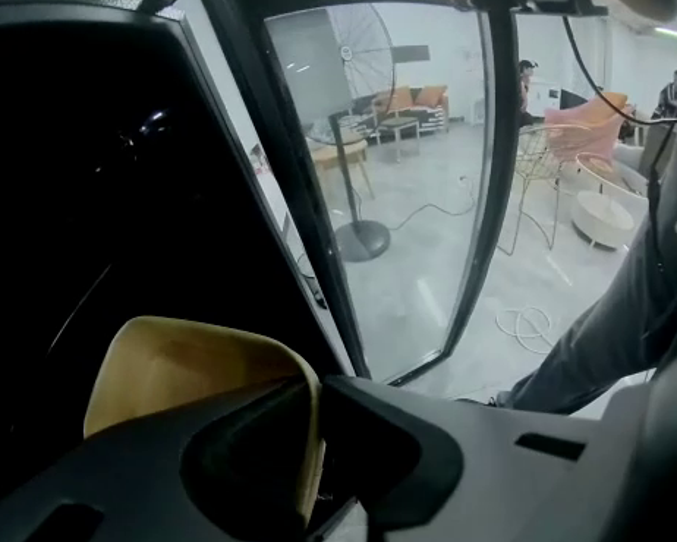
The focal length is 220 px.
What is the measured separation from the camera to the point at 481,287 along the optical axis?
50.3 centimetres

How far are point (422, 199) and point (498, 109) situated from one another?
0.178 metres

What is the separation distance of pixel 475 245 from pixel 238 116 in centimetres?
45.7

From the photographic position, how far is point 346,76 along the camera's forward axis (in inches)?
6.99

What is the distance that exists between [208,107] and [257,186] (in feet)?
0.293

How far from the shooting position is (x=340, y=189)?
25.3 centimetres

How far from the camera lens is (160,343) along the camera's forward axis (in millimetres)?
133

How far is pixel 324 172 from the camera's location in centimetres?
22.9

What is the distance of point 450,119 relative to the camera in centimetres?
25.1

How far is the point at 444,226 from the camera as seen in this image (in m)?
0.372

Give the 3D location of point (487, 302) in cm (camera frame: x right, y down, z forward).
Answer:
(70.0, 14.8, 94.3)

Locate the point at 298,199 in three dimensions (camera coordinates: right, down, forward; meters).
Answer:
(-0.040, -0.072, 0.212)

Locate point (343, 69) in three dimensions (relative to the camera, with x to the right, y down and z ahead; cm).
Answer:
(0.9, -19.7, 17.1)

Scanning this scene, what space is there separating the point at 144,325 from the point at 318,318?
26.6 centimetres

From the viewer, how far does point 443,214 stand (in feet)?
1.158

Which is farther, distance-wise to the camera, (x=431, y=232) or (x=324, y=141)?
(x=431, y=232)

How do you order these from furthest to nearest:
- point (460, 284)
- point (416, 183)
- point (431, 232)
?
point (460, 284), point (431, 232), point (416, 183)

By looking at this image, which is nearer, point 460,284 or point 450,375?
point 460,284

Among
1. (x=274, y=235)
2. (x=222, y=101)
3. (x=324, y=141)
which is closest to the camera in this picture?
(x=222, y=101)

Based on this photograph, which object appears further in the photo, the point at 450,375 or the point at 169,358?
the point at 450,375

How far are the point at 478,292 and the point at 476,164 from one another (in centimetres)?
32.7

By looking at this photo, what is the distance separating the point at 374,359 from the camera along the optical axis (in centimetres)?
58.7

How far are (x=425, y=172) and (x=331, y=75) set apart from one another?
18.2cm
